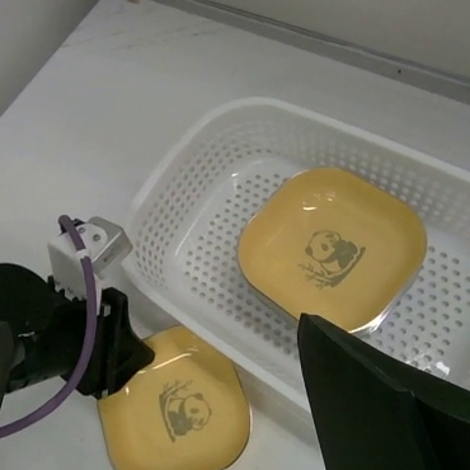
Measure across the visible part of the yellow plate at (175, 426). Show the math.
True span ~ 14.5 cm
Opposite edges: (104, 434), (239, 383)
Span in the image = sqrt((239 - 104)**2 + (434 - 383)**2) = 144 px
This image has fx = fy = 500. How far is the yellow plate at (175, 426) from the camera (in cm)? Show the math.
Depth = focal length * true span / span in the image = 500 * 14.5 / 144 = 50.3 cm
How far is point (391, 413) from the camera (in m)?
0.087
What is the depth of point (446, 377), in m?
0.434
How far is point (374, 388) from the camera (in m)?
0.094
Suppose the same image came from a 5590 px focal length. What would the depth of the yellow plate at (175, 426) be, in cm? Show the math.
Depth = focal length * true span / span in the image = 5590 * 14.5 / 144 = 562.9 cm
